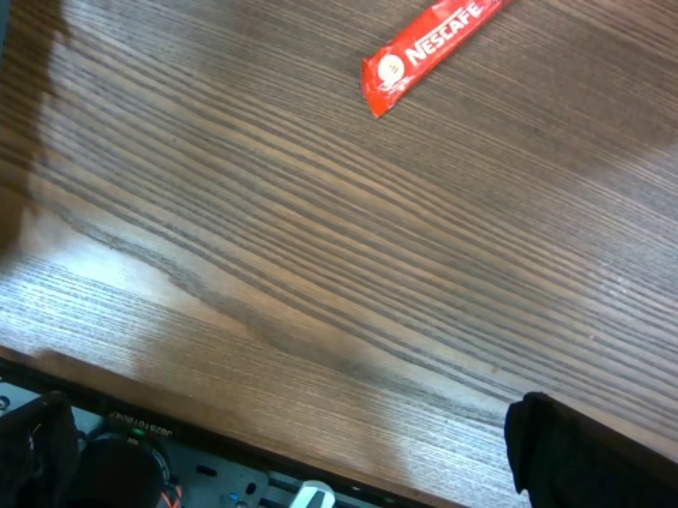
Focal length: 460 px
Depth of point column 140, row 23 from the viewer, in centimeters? 26.3 centimeters
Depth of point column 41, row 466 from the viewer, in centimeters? 7.9 centimeters
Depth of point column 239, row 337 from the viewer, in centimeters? 32.3 centimeters
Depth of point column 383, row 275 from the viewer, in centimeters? 31.9 centimeters
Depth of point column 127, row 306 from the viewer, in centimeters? 31.0 centimeters
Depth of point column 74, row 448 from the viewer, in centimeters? 9.5 centimeters
